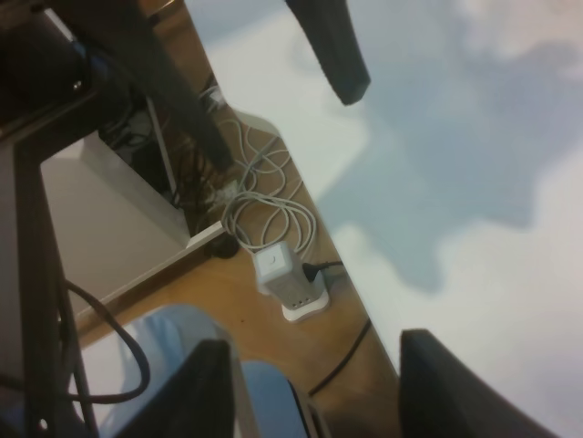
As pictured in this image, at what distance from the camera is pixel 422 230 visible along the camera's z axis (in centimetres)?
28.1

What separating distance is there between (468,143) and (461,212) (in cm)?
4.2

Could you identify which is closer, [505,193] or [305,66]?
[505,193]

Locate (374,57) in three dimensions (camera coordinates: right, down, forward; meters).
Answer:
(0.052, -0.104, 0.359)

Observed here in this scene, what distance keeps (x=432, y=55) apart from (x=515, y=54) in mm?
48

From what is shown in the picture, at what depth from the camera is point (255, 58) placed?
407 millimetres

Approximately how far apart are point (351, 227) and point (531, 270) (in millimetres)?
92

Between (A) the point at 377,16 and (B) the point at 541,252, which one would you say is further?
(A) the point at 377,16

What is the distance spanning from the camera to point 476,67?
32.2 cm

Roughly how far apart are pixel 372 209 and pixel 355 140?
51 millimetres

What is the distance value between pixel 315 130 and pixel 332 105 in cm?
2.0

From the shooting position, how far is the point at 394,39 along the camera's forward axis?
36.0 cm

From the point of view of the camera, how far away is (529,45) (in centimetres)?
31.5

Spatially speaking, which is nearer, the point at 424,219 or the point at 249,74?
the point at 424,219

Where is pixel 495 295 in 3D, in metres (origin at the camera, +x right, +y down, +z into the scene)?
(0.090, 0.034, 0.250)

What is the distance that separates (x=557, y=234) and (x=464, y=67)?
0.396 feet

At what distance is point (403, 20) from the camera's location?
366mm

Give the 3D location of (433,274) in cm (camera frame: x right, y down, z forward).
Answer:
(6.7, 2.6, 26.7)

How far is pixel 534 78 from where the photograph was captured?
0.992 feet

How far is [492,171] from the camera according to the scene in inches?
11.16

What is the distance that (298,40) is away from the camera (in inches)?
15.68
